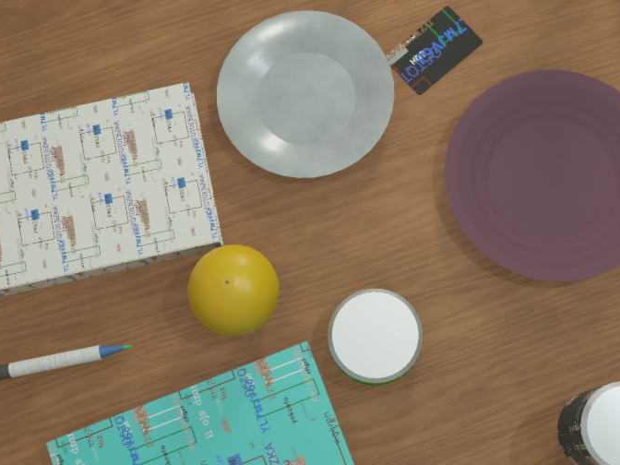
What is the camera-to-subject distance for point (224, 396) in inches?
34.42

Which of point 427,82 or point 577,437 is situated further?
point 427,82

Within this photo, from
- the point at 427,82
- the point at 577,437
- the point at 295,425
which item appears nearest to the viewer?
the point at 577,437

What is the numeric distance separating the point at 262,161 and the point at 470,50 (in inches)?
9.30

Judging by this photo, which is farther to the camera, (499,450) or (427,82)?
(427,82)

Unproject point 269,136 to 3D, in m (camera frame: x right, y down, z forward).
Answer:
(-0.039, -0.094, 0.945)

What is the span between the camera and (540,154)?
927mm

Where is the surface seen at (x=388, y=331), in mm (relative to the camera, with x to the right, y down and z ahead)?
(70, 88, 865)

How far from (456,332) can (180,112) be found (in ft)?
1.096

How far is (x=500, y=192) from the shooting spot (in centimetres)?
92.0

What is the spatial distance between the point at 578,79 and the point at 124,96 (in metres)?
0.437

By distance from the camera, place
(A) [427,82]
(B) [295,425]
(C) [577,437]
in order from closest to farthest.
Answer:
(C) [577,437] < (B) [295,425] < (A) [427,82]

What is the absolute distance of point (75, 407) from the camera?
902mm

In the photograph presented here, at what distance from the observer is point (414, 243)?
91.8 centimetres

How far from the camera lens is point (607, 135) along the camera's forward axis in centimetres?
92.3

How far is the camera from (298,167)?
0.926m

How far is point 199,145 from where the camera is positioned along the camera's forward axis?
36.38 inches

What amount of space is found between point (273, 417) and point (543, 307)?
10.58 inches

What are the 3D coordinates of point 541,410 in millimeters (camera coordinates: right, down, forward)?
(210, 161, 876)

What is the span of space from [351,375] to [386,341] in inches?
1.71

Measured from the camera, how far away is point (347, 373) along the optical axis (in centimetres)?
86.3

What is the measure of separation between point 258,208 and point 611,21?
1.300 feet
